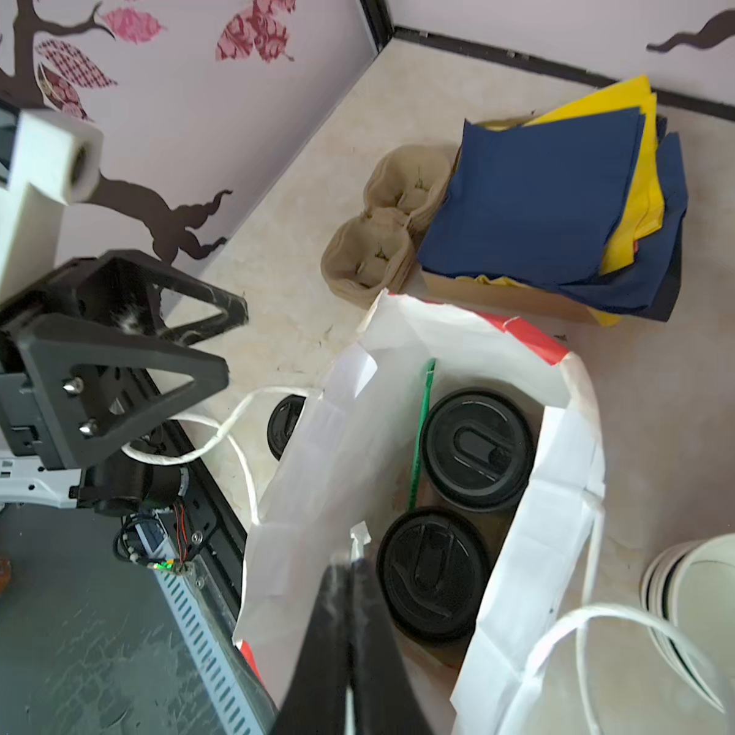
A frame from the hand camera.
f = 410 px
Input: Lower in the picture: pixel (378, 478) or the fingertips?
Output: the fingertips
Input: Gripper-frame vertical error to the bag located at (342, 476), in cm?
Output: down by 12
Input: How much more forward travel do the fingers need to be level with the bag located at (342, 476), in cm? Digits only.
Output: 16
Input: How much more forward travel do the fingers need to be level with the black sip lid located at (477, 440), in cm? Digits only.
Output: 18
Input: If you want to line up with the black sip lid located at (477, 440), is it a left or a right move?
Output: right
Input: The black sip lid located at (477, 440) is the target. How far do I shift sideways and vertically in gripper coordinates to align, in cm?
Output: right by 10, then down by 11
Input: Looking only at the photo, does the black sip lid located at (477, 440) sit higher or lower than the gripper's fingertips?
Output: higher
